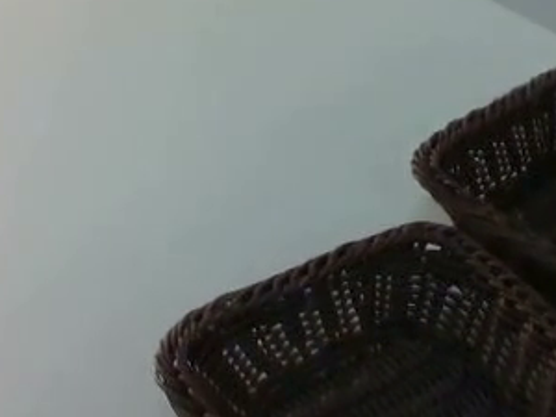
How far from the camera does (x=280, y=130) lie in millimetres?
807

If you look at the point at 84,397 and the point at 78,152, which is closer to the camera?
the point at 84,397

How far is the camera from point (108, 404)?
1.996 feet

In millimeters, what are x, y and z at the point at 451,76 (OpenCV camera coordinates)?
(134, -102, 867)

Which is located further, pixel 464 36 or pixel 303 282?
pixel 464 36

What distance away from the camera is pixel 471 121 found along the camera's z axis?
2.265 feet

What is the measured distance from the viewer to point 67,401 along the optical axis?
0.611m

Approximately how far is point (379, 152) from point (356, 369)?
0.726ft

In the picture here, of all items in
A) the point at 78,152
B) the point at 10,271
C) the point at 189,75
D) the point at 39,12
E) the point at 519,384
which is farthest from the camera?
the point at 39,12

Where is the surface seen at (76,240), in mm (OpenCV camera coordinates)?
(-124, 19, 713)

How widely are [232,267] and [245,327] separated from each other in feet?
0.383

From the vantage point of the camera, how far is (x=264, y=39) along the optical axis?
905 mm

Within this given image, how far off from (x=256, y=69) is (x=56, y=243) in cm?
23.7

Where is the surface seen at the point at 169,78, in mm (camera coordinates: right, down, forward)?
(-81, -98, 859)

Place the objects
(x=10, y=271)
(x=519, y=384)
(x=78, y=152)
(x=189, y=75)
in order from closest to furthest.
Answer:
(x=519, y=384)
(x=10, y=271)
(x=78, y=152)
(x=189, y=75)

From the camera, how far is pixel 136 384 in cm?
62.0

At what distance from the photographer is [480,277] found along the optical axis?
60.0 cm

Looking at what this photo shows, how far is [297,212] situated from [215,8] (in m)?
0.275

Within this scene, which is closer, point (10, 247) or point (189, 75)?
point (10, 247)

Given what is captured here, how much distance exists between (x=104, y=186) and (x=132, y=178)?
1.9cm

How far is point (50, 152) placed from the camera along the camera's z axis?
2.570 ft

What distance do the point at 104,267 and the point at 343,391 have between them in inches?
7.13

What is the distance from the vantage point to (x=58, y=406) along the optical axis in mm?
608
